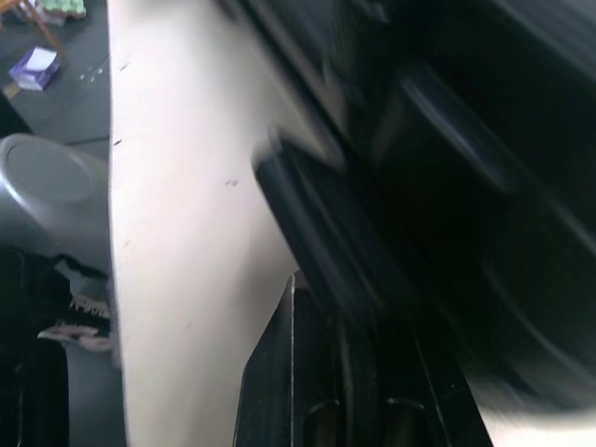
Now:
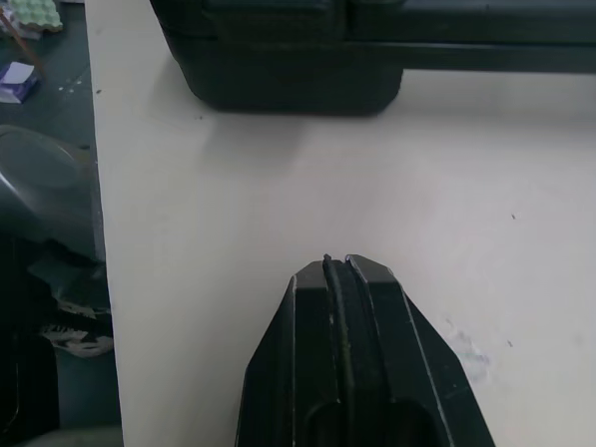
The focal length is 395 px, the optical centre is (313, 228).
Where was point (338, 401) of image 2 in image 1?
on the gripper
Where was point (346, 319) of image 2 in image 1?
on the gripper
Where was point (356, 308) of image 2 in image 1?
on the gripper
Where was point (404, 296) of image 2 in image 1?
on the gripper
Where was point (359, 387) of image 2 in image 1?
on the gripper
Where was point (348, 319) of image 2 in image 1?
on the gripper
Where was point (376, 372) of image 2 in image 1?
on the gripper
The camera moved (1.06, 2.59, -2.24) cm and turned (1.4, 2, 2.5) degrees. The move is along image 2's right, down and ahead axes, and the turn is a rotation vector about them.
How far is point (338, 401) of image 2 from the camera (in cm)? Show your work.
Same point in image 1: it moves with the camera, so can't triangulate
Estimated depth ≈ 5.8 cm
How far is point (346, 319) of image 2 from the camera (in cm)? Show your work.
Same point in image 1: it moves with the camera, so can't triangulate
Estimated depth ≈ 6.7 cm
